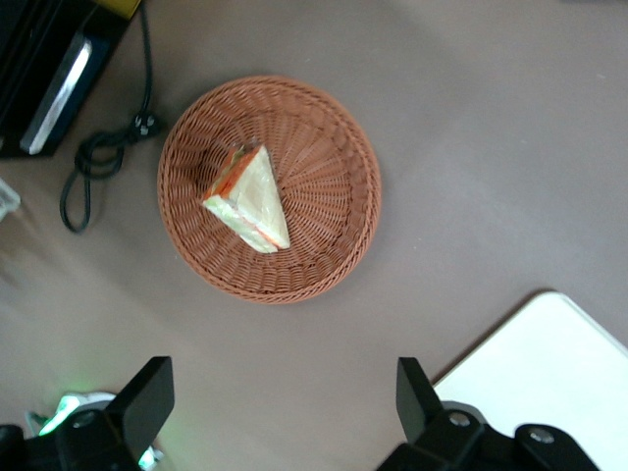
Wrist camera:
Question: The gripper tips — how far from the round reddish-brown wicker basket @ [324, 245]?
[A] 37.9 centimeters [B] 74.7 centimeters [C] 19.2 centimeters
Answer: A

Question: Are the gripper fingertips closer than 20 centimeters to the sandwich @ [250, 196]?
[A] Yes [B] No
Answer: B

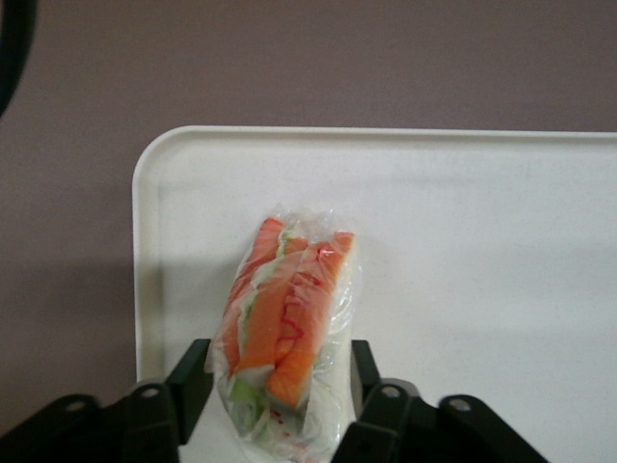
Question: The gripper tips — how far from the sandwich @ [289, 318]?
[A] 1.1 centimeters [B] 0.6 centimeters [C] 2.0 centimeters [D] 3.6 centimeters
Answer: D

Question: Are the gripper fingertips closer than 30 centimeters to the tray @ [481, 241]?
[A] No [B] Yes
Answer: B

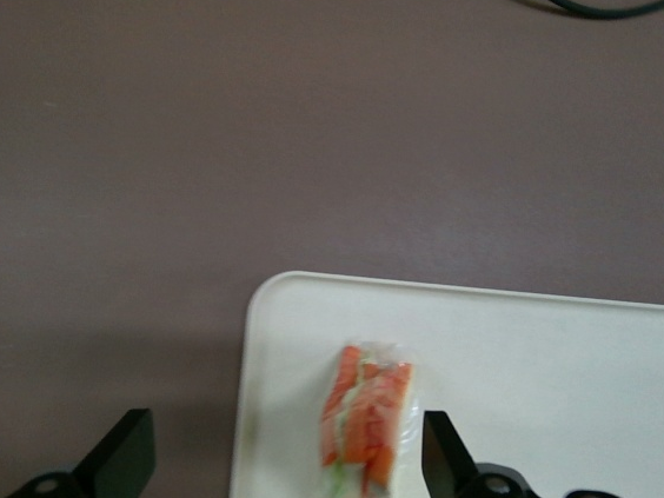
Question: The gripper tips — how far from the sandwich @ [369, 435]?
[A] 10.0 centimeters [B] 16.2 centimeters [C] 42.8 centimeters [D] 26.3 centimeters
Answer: A

